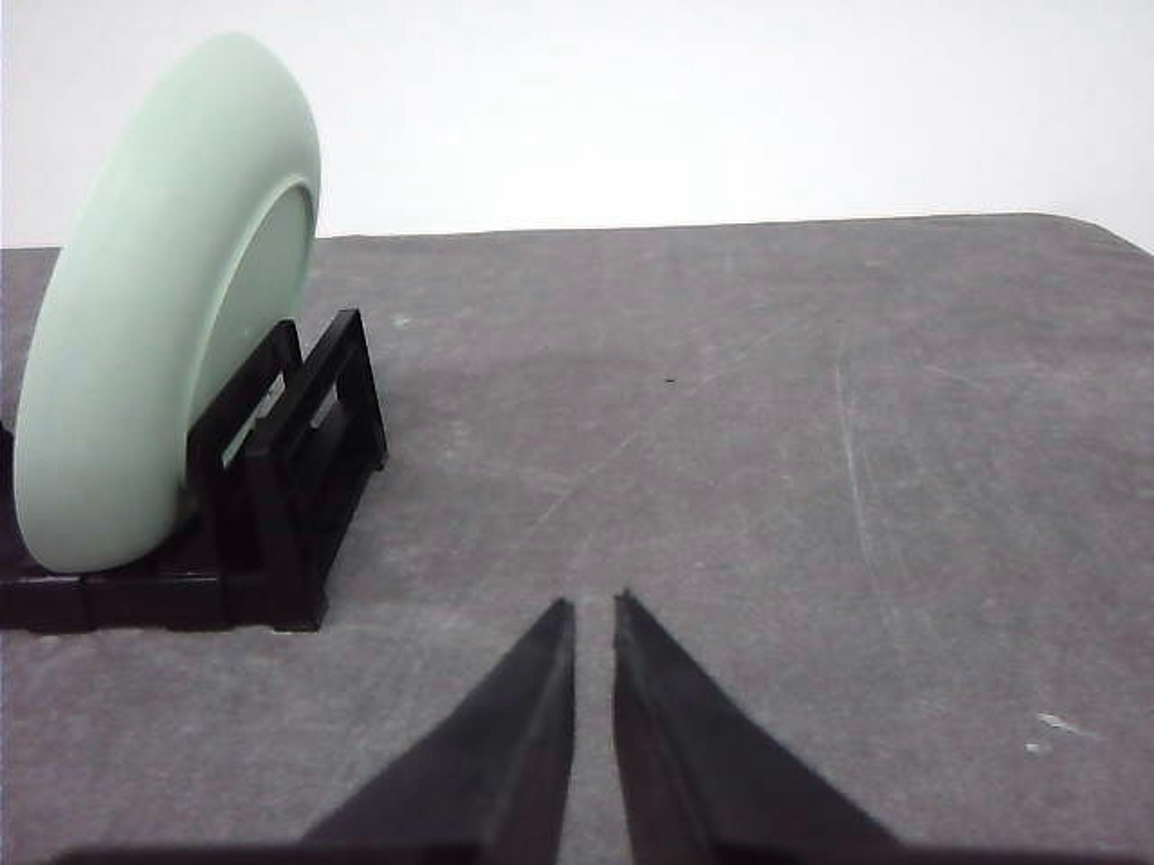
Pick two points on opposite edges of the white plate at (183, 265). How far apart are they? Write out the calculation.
Physical span ≈ 17.5 cm
Opposite edges: (38, 560), (284, 68)
Apparent span = √((284 - 38)² + (560 - 68)²) = 550 px
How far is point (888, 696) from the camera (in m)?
0.266
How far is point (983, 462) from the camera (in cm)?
37.9
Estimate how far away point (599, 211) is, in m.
0.699
